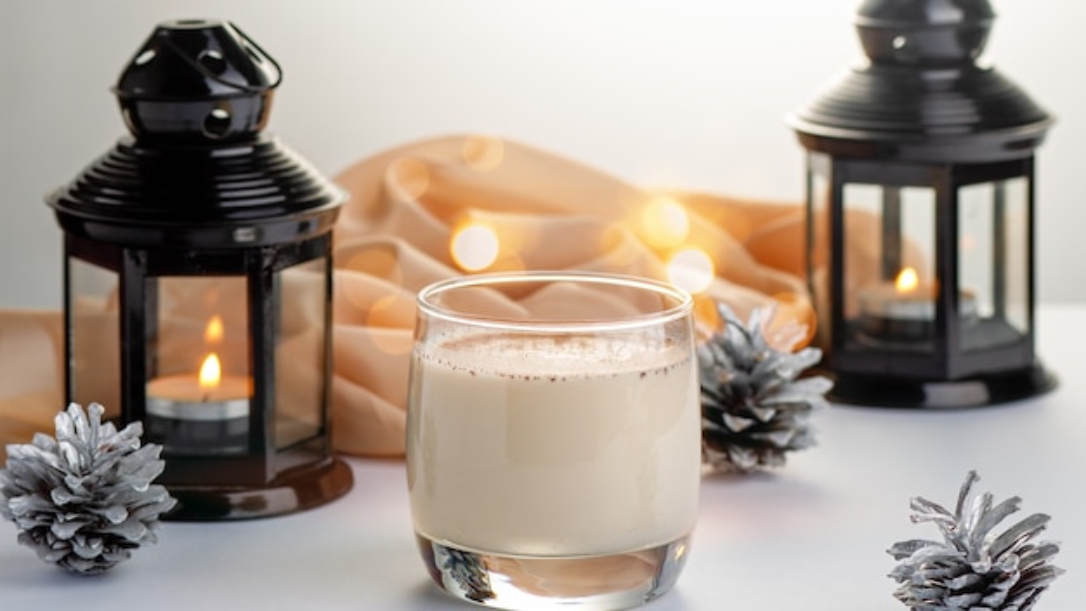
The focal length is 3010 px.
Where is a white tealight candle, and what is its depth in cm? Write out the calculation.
Position in the image: (904, 308)
Endpoints: (861, 313), (975, 302)
Size in the image = √((975 − 861)² + (313 − 302)²) = 115 px
Real size ≈ 4.6 cm
Distance = focal length × real size / size in the image = 3010 × 4.6 / 115 = 120.4 cm
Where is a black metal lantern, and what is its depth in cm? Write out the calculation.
Position in the image: (205, 282)
Endpoints: (170, 25), (240, 518)
Size in the image = √((240 − 170)² + (518 − 25)²) = 498 px
Real size ≈ 17.3 cm
Distance = focal length × real size / size in the image = 3010 × 17.3 / 498 = 104.6 cm
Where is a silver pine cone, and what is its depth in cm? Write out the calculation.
Position in the image: (755, 394)
Endpoints: (750, 471), (762, 309)
Size in the image = √((762 − 750)² + (471 − 309)²) = 162 px
Real size ≈ 5.9 cm
Distance = focal length × real size / size in the image = 3010 × 5.9 / 162 = 109.6 cm
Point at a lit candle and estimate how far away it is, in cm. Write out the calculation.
Position in the image: (200, 407)
Endpoints: (167, 448), (221, 321)
Size in the image = √((221 − 167)² + (448 − 321)²) = 138 px
Real size ≈ 4.8 cm
Distance = focal length × real size / size in the image = 3010 × 4.8 / 138 = 104.7 cm
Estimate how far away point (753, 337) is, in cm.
110.1
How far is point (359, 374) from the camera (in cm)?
113.6
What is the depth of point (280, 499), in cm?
105.0
